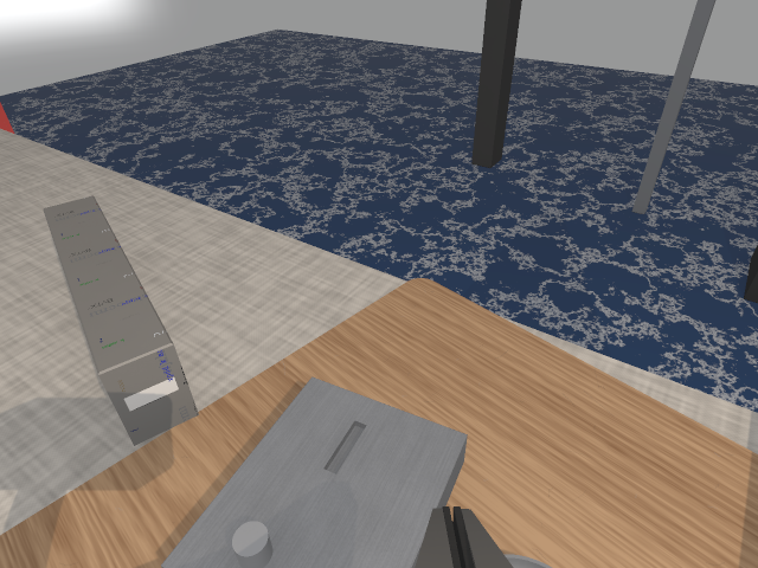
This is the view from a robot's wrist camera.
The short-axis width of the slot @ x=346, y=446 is 6 millimeters.
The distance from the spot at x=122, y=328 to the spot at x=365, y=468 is 125 millimeters.
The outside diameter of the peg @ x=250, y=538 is 12 millimeters.
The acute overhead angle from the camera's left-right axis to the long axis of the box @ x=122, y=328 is 55 degrees.
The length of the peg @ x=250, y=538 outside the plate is 10 millimeters.
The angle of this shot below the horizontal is 36 degrees.
